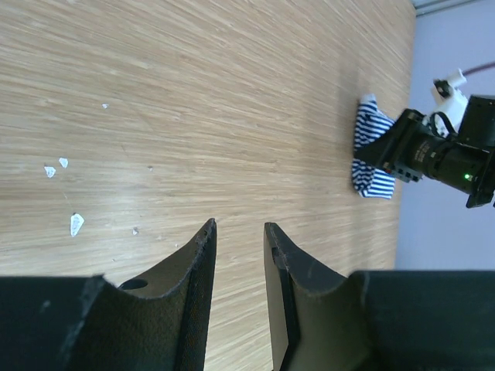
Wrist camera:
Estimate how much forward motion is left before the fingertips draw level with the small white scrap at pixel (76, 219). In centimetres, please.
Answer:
4.1
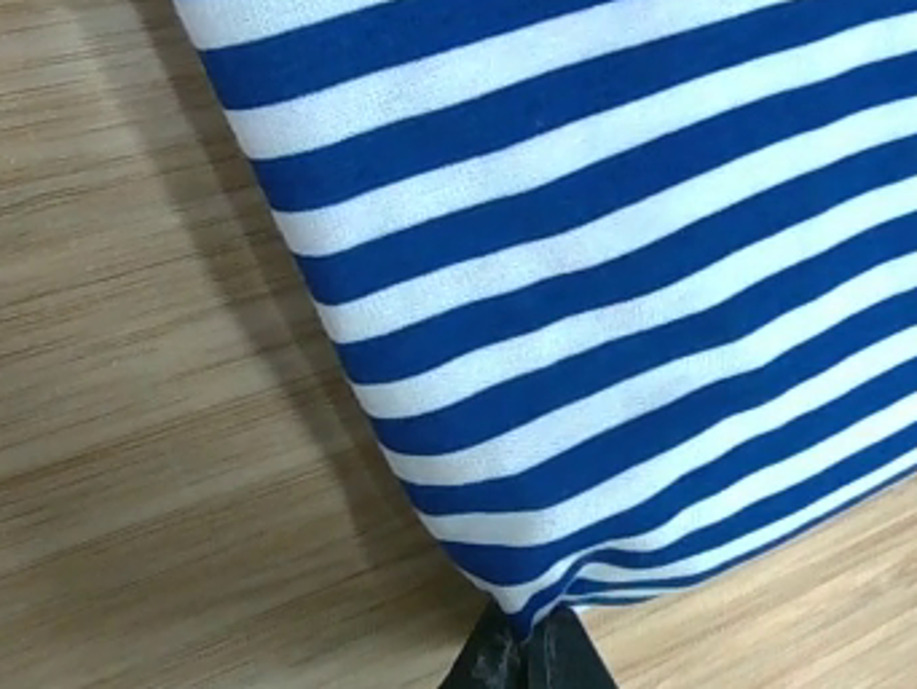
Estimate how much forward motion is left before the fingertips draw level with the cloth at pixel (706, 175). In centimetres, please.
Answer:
2.7
